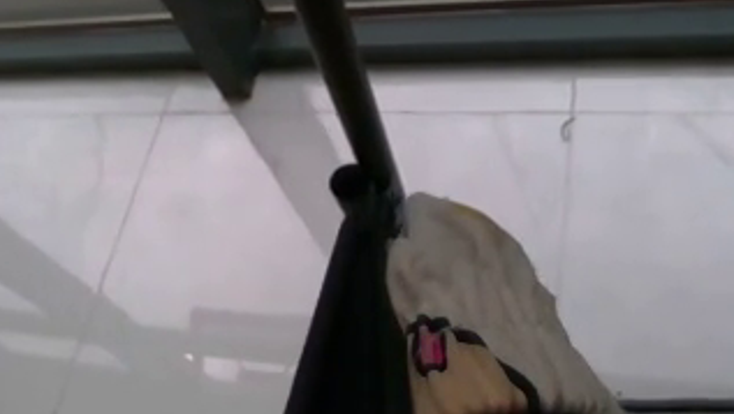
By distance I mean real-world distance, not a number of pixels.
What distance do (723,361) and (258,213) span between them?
761 millimetres

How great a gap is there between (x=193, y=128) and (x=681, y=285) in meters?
0.90

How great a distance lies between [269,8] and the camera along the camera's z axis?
4.760 feet

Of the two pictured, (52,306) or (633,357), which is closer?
(633,357)

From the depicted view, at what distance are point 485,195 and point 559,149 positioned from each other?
0.15m

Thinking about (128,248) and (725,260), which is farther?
(128,248)

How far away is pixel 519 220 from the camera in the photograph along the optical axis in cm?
120.5

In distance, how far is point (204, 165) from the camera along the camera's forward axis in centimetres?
139.8

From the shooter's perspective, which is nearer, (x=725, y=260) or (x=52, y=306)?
(x=725, y=260)

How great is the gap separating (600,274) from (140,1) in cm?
98.7

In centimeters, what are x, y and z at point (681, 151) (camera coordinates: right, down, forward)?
(49.1, -8.6, 121.1)

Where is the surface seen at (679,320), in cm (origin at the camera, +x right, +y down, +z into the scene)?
(44.1, 16.2, 108.6)

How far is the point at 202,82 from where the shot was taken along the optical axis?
1504mm

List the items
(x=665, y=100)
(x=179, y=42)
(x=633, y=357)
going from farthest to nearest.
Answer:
(x=179, y=42)
(x=665, y=100)
(x=633, y=357)

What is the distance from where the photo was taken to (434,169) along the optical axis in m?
1.29

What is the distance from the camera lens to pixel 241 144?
1405 mm

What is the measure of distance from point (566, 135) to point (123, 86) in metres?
0.88

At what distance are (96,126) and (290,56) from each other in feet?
1.38

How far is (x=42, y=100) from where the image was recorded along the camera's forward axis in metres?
1.57

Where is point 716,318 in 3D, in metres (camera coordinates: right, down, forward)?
(0.489, 0.157, 1.078)

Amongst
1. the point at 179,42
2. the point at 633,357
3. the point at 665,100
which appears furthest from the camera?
the point at 179,42

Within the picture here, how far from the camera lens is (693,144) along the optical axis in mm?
1214

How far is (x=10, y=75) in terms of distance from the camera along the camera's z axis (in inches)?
63.98
